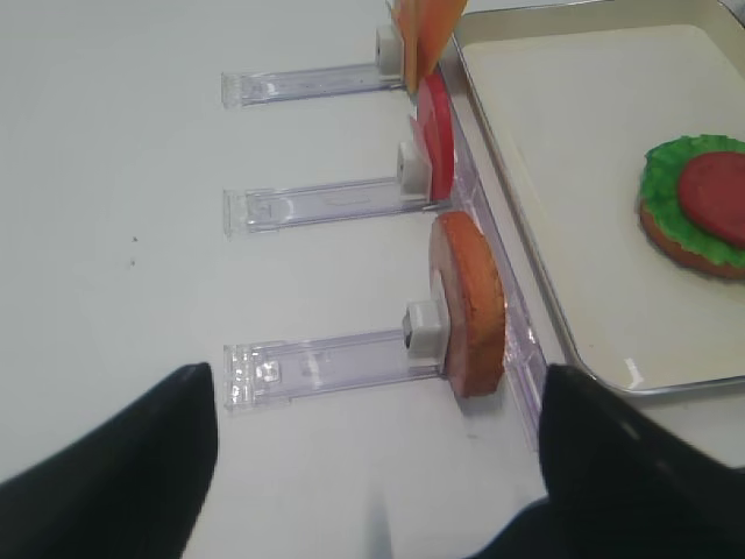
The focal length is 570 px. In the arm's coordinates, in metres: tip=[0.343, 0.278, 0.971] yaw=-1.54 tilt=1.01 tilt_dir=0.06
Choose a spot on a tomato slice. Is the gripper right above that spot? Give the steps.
Tomato slice: pixel (712, 179)
Where the gripper would land: (394, 542)
Offset right in the image: about 0.186 m
Offset up in the image: about 0.175 m
Image right, in the arm's axes = (cos(yaw), sin(yaw)) = (cos(-1.54), sin(-1.54)) = (0.031, -1.000)
Image up, in the arm's axes = (-sin(yaw), cos(yaw)) = (1.000, 0.031)
Move = offset right * image right + offset up * image up = 0.186 * (0.031, -1.000) + 0.175 * (1.000, 0.031) = (0.181, -0.181) m
Target = tip + move = (0.343, 0.278) + (0.181, -0.181) = (0.524, 0.097) m
Distance to move = sqrt(0.181^2 + (-0.181)^2) = 0.256 m
Lined up (within 0.02 m)? 0.256 >= 0.02, so no
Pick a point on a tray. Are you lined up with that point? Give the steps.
Tray: pixel (580, 86)
Where the gripper would land: (394, 542)
Offset right in the image: about 0.143 m
Offset up in the image: about 0.290 m
Image right, in the arm's axes = (cos(yaw), sin(yaw)) = (cos(-1.54), sin(-1.54)) = (0.031, -1.000)
Image up, in the arm's axes = (-sin(yaw), cos(yaw)) = (1.000, 0.031)
Move = offset right * image right + offset up * image up = 0.143 * (0.031, -1.000) + 0.290 * (1.000, 0.031) = (0.294, -0.134) m
Target = tip + move = (0.343, 0.278) + (0.294, -0.134) = (0.637, 0.144) m
Distance to move = sqrt(0.294^2 + (-0.134)^2) = 0.323 m
Lined up (within 0.02 m)? 0.323 >= 0.02, so no
